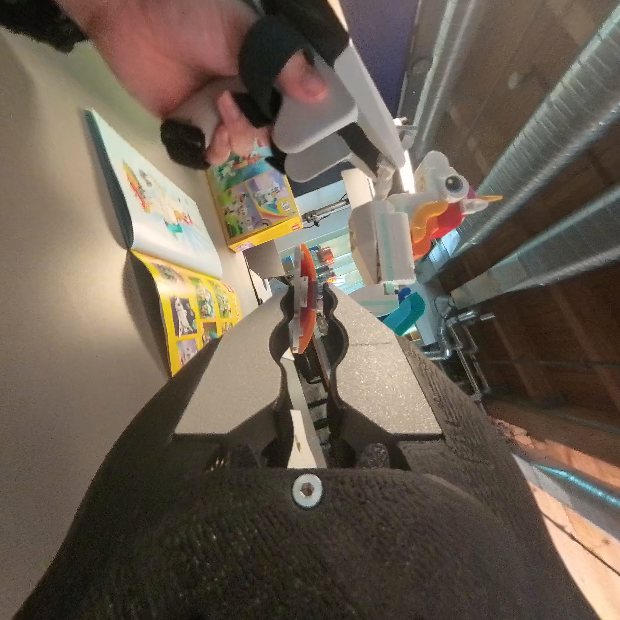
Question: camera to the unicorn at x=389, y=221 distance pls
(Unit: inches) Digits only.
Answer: 6.0

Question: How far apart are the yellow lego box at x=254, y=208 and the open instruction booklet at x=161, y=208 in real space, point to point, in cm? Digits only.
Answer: 22.8

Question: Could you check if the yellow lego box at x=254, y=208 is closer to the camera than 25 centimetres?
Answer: no

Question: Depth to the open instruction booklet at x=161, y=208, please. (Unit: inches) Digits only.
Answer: 10.6

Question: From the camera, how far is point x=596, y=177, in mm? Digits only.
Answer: 2242

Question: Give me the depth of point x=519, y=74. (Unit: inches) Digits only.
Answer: 93.8

